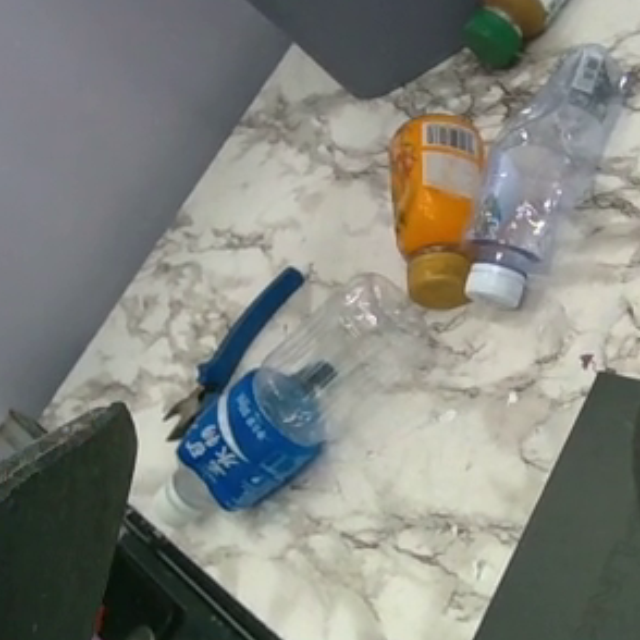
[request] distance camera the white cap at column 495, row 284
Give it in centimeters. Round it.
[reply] Depth: 48 cm.
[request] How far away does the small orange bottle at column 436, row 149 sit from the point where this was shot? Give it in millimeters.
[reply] I'd estimate 524 mm.
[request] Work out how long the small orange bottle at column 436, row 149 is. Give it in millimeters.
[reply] Around 122 mm, longest side.
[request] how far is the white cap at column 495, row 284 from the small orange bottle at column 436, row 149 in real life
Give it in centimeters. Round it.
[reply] Roughly 10 cm in a straight line.
